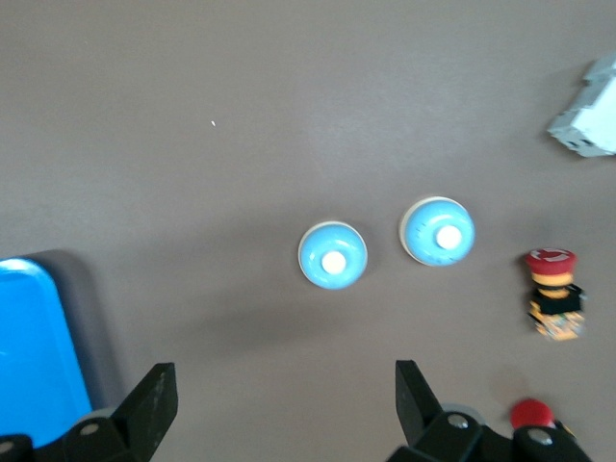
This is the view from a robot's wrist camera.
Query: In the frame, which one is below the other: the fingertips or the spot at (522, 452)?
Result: The spot at (522, 452).
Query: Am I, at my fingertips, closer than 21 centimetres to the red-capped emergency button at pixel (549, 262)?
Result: No.
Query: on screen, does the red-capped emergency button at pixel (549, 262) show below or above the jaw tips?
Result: Above.
